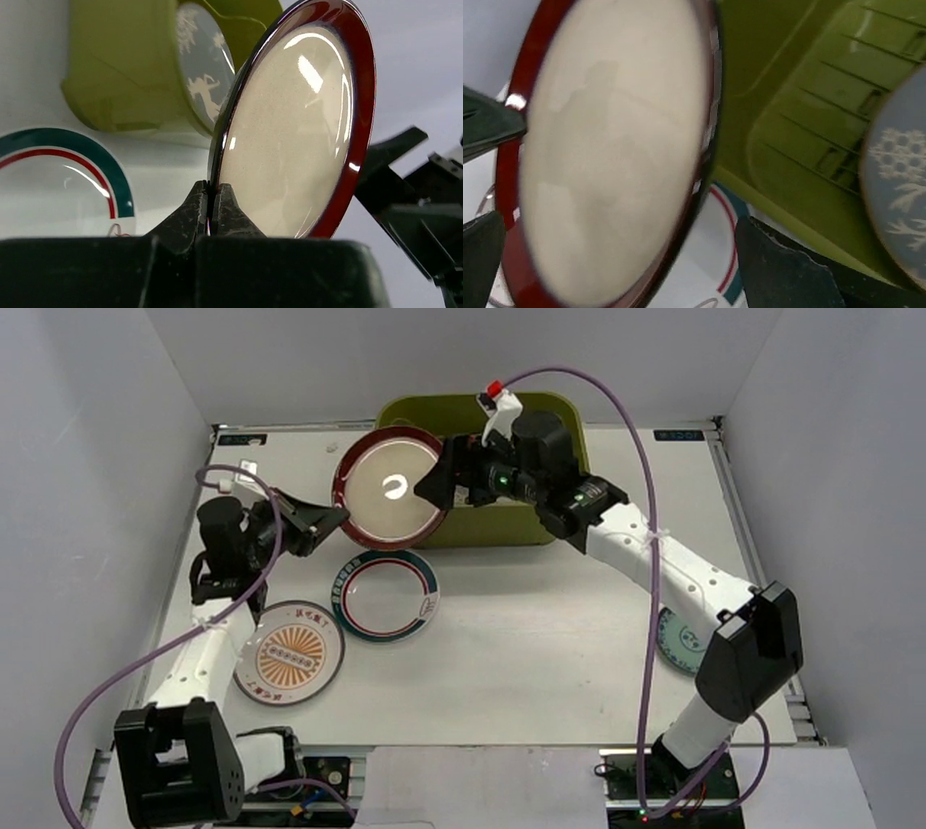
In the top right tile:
Prompt: Please report the distance between the fingertips and the bin at pixel column 799, row 51. Reply in plain English.
Response: The bin at pixel column 799, row 51 is located 0.316 m from the end effector's fingertips.

Prompt: Is the grey patterned plate at pixel column 923, row 184 still farther away than 0.07 m along the line the tool tip is pointing?
Response: yes

Prompt: Side of the grey patterned plate at pixel column 923, row 184 with respect to the end effector: left or right? Reply in plain English.
Response: To reach the grey patterned plate at pixel column 923, row 184, the hand has to go right.

